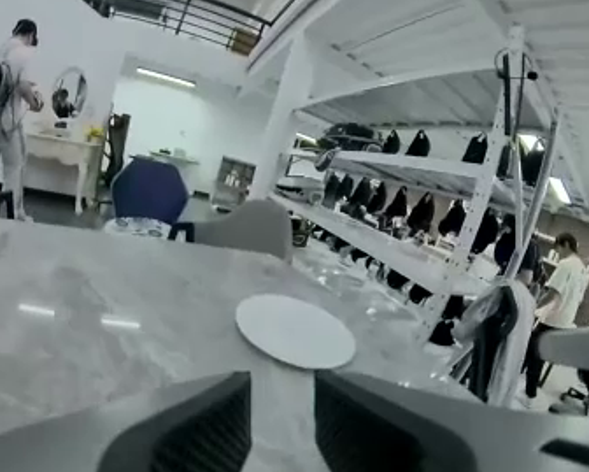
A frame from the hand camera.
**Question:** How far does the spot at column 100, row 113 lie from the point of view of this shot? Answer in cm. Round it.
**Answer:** It's roughly 250 centimetres from the lens.

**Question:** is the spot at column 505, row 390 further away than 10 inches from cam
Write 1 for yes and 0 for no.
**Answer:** 1

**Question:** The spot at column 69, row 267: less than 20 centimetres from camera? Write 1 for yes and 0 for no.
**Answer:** 0

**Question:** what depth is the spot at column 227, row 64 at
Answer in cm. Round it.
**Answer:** About 427 centimetres.

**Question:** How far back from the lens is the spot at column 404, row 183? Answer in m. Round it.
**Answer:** The depth is 1.85 metres.

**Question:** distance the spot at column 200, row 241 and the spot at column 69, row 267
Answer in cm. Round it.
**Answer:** ~88 centimetres

